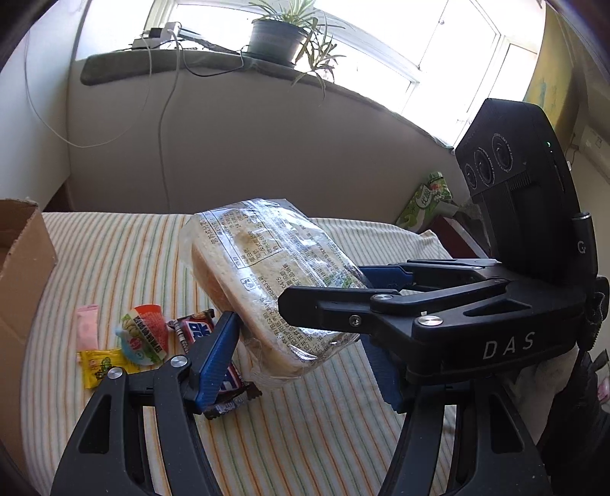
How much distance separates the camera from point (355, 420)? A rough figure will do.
14 centimeters.
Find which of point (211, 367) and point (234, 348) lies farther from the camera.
Point (234, 348).
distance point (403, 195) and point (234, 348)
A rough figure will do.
89 centimeters.
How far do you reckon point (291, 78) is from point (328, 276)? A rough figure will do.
52 centimeters.
